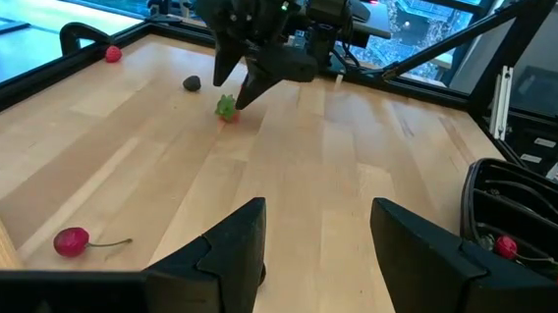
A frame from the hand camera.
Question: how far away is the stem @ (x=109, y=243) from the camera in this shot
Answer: The camera is 10.2 in from the stem @ (x=109, y=243).

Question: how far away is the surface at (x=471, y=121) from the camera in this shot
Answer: The camera is 25.5 in from the surface at (x=471, y=121).

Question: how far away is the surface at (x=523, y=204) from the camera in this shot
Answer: The camera is 15.5 in from the surface at (x=523, y=204).

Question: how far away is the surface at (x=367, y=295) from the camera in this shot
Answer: The camera is 10.6 in from the surface at (x=367, y=295).

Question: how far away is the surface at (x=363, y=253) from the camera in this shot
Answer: The camera is 12.1 in from the surface at (x=363, y=253).

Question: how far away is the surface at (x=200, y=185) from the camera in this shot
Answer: The camera is 13.2 in from the surface at (x=200, y=185).

